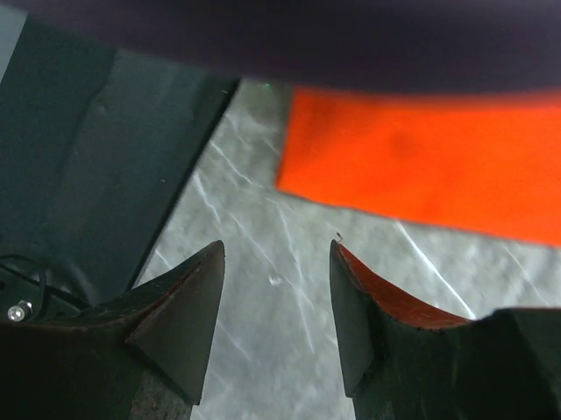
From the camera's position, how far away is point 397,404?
6.4 centimetres

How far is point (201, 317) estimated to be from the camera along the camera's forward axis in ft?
0.37

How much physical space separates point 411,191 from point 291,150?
7.4cm

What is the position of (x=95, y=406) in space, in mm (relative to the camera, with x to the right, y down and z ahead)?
(-33, 34, 58)

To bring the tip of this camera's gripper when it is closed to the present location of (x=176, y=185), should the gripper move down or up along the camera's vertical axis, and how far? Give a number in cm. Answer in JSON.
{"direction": "up", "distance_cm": 3.2}

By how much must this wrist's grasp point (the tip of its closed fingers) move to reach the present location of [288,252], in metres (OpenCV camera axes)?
(0.006, 0.008, 0.060)

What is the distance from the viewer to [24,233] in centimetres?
20.7

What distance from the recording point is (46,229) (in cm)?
20.7

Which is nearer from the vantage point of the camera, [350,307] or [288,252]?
[350,307]

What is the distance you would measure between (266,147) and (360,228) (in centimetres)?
7.4

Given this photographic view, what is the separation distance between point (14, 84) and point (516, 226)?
0.995 feet

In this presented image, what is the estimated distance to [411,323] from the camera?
6.5 cm

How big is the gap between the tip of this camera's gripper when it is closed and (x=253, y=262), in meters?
0.07

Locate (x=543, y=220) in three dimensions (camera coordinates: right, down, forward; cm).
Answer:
(15.1, 0.7, 20.1)

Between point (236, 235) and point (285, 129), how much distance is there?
0.07 meters

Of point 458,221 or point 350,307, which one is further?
point 458,221

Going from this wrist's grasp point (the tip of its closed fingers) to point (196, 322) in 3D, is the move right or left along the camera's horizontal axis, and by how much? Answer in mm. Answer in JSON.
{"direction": "left", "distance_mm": 23}

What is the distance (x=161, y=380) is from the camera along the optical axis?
79 millimetres

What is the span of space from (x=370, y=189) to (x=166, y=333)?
0.15 metres

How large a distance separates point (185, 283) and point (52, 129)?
0.530 feet

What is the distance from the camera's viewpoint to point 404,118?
0.637ft

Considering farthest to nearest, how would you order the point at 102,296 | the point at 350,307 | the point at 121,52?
the point at 102,296 > the point at 121,52 > the point at 350,307

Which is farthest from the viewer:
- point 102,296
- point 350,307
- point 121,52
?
point 102,296

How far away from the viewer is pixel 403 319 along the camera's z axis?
6.8cm

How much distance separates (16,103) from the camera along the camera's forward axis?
196mm

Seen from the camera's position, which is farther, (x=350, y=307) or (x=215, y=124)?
(x=215, y=124)

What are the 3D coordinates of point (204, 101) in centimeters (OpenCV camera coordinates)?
(-4.7, -6.1, 19.7)
